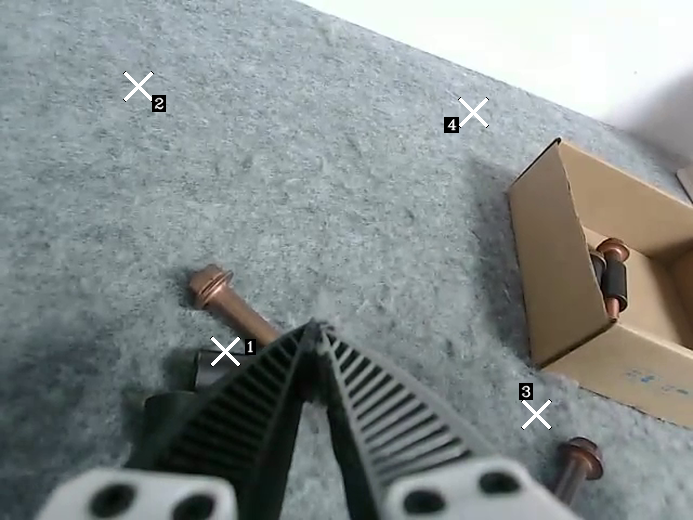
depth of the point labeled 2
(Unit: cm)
25.3
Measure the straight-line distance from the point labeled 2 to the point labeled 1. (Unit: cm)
15.9
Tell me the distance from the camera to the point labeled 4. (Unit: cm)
40.1
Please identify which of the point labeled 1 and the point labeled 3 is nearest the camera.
point labeled 1
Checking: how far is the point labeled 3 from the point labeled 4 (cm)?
25.8
